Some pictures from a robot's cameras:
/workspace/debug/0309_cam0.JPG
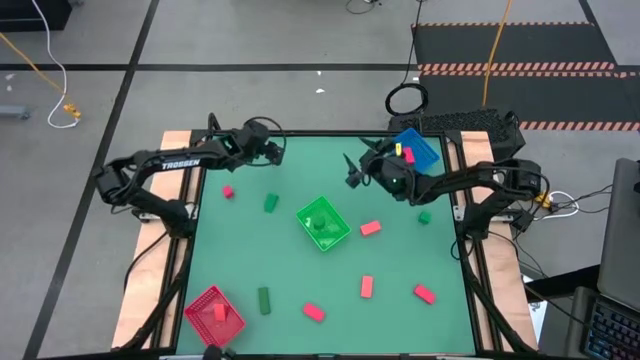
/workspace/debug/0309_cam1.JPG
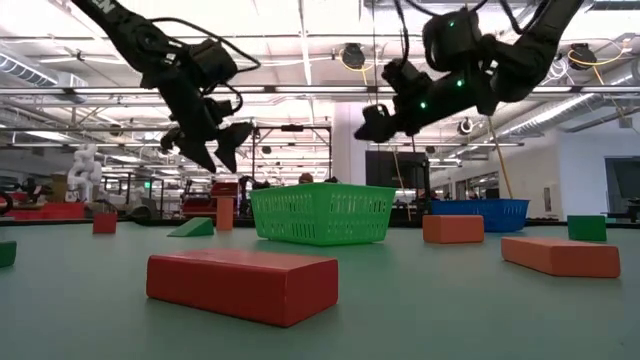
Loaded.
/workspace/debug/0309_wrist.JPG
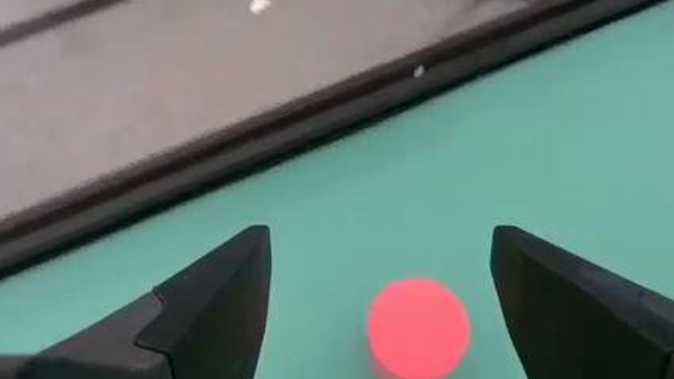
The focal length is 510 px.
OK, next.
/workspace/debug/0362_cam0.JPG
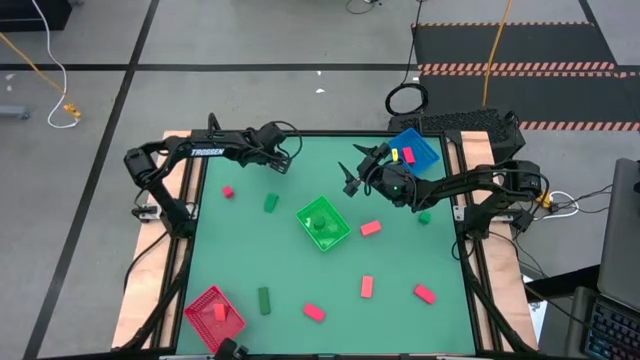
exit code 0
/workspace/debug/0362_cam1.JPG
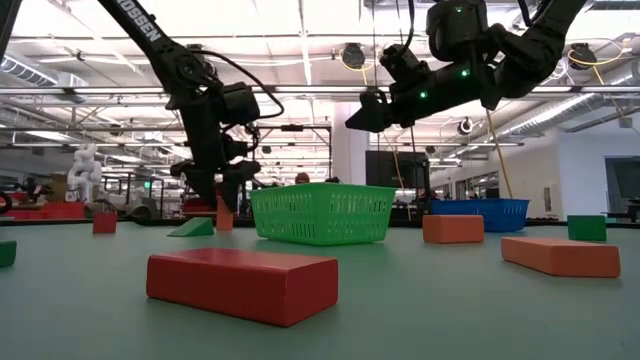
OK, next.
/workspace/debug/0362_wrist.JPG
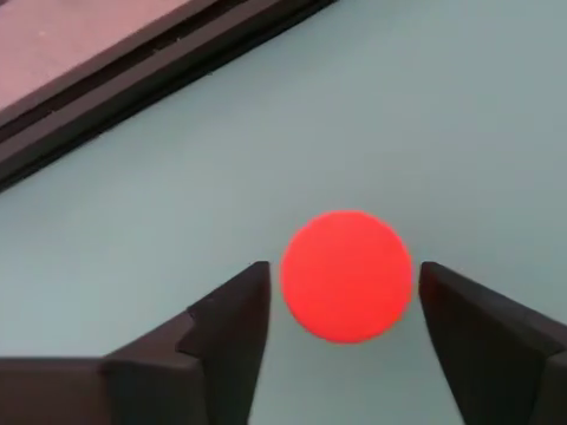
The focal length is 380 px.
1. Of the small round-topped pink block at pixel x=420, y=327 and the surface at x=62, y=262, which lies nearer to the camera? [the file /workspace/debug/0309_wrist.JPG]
the small round-topped pink block at pixel x=420, y=327
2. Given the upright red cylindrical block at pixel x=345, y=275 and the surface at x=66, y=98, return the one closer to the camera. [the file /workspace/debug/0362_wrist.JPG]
the upright red cylindrical block at pixel x=345, y=275
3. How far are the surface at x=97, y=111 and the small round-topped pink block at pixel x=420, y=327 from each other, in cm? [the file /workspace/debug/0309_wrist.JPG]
about 132.4 centimetres
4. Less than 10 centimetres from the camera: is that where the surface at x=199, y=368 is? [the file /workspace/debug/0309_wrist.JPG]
yes
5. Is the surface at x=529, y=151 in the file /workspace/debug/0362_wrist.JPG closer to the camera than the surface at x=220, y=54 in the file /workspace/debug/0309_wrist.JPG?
yes
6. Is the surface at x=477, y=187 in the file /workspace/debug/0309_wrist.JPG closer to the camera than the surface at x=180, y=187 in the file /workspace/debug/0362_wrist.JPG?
no
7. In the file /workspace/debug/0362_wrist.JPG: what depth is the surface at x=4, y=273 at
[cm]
about 15.1 centimetres
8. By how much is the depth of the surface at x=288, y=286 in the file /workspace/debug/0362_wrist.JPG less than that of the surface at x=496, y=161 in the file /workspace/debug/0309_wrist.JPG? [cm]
14.4 centimetres
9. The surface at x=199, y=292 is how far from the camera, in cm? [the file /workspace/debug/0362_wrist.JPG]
about 14.1 centimetres
